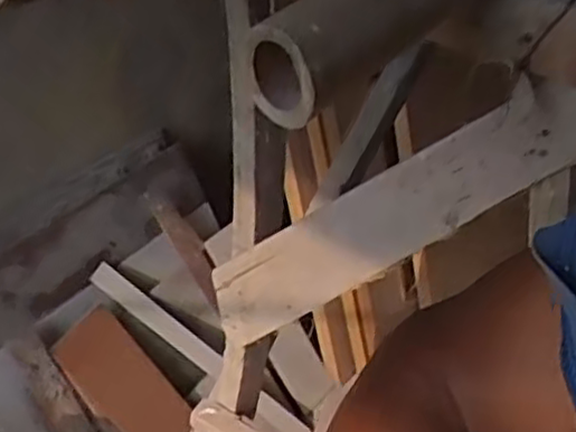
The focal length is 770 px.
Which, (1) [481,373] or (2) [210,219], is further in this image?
(2) [210,219]

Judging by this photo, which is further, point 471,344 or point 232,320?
point 232,320

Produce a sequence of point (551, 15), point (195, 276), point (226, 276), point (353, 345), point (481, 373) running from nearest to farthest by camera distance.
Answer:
1. point (481, 373)
2. point (551, 15)
3. point (226, 276)
4. point (195, 276)
5. point (353, 345)

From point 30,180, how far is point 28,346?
0.996ft

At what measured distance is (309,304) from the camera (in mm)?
980

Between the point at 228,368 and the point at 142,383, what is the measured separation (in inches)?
20.44

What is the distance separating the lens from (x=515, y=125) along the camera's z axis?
63.9cm

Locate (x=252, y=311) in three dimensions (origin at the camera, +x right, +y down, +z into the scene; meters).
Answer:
(-0.048, 0.129, 1.047)

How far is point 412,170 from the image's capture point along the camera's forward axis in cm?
74.6

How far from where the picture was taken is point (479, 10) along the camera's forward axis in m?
0.53

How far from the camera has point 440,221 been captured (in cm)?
75.5

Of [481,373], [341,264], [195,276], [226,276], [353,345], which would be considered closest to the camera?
[481,373]

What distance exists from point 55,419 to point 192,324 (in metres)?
0.35

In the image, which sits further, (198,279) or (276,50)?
(198,279)

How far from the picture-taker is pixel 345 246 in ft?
2.82

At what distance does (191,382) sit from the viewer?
1671mm

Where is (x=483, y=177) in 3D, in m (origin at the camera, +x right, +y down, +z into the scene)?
(0.178, -0.035, 0.698)

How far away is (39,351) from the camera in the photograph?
1462mm

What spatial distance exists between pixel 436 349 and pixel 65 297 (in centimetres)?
139.0

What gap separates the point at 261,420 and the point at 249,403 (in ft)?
1.92

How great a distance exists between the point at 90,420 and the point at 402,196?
999mm

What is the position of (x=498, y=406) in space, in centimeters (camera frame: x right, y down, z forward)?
(9.1, 8.3, 33.3)

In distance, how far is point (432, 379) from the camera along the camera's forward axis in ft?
1.15
